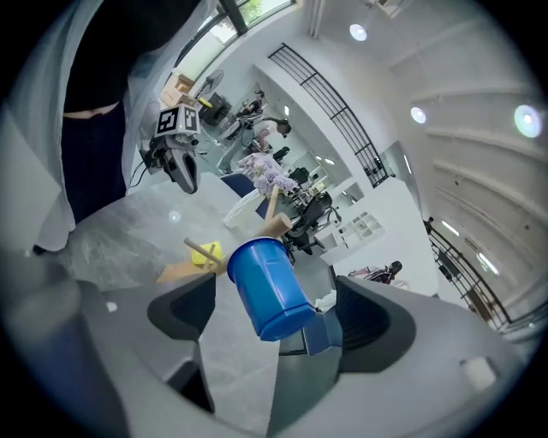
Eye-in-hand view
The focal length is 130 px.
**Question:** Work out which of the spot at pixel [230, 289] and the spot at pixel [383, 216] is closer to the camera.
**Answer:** the spot at pixel [230, 289]

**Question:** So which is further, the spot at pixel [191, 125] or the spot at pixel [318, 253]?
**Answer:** the spot at pixel [318, 253]

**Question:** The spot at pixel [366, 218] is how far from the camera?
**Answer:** 3.59 metres

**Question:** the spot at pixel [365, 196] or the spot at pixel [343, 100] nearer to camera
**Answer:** the spot at pixel [343, 100]

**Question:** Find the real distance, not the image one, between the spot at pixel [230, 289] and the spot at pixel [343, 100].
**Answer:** 5.57 metres

